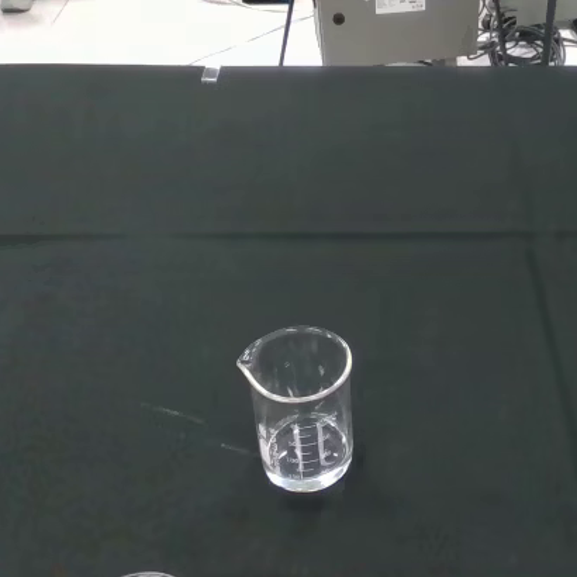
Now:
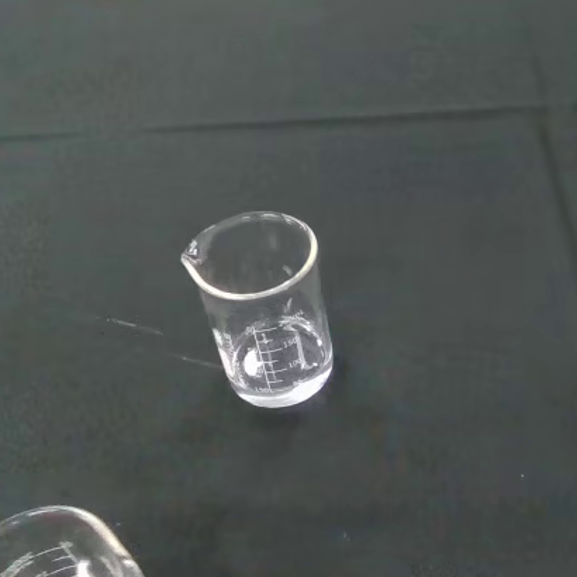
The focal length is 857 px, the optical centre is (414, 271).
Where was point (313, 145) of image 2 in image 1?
[331, 257]
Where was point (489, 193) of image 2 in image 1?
[483, 308]
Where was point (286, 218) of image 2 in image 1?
[327, 333]
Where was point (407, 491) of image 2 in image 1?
[416, 570]
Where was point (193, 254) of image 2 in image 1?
[246, 360]
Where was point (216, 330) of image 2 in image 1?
[261, 424]
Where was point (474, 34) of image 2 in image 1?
[470, 162]
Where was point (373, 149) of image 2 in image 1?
[384, 263]
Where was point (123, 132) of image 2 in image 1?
[163, 236]
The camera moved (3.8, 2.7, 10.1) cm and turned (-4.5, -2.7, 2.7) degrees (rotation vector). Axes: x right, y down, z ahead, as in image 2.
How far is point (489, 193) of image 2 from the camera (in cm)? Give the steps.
In image 1: (483, 308)
Lens distortion: small
Without the rotation = (483, 308) rotated by (4.5, 2.7, -2.7) degrees = (524, 236)
Shift in y = 236 - 193 = 43 px
Pixels from centre = 236 - 271 = -35 px
Depth = (focal length · move down - pixels from centre · move ahead) / shift = (857 · 2.7 - (-35) · 10.1) / 43 = (2313.9 - (-353.5)) / 43 = 2667.4 / 43 = 62.0 cm
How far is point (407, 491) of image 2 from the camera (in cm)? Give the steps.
In image 1: (416, 570)
Lens distortion: small
Without the rotation = (416, 570) rotated by (4.5, 2.7, -2.7) degrees = (468, 495)
Shift in x = 468 - 407 = 61 px
Pixels from centre = 468 - 414 = 54 px
Depth = (focal length · move right - pixels from centre · move ahead) / shift = (857 · 3.8 - 54 · 10.1) / 61 = (3256.6 - 545.4) / 61 = 2711.2 / 61 = 44.4 cm
